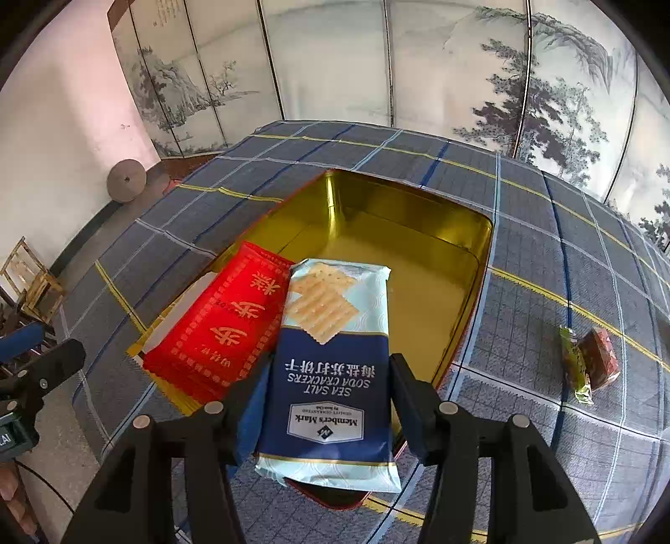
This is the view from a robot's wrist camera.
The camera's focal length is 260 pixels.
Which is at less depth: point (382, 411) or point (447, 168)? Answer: point (382, 411)
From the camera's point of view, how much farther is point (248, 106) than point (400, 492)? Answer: By about 34.6 inches.
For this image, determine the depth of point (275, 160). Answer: 15.8 inches or so.
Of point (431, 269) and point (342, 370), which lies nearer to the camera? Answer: The nearer one is point (342, 370).
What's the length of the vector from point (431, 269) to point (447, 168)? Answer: Best guess: 8.9 inches.
